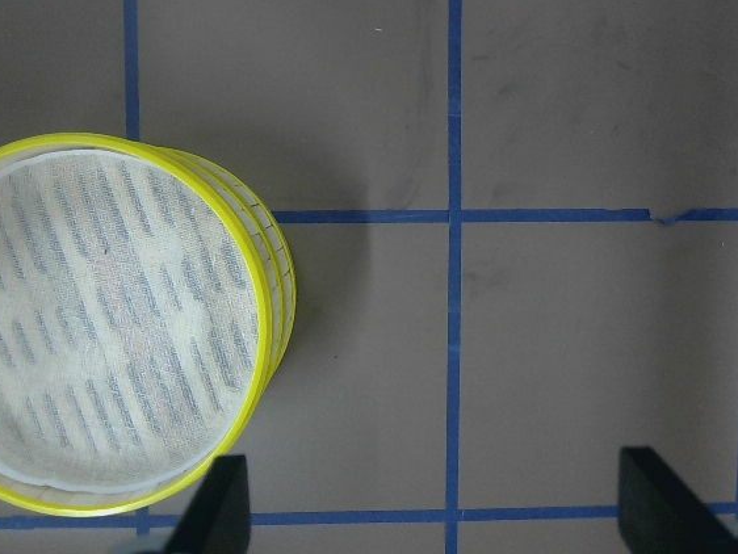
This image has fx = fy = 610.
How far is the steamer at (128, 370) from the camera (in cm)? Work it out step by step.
Physical size ≈ 21.2 cm
Edges: (128, 141), (128, 510)
Size in pixels = 510 - 141 = 369 px
Distance from the camera = focal length · physical size / size in pixels = 610 · 21.2 / 369 = 35.0 cm
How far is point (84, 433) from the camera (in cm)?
38.3
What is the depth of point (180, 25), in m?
0.452
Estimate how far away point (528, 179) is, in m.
0.468
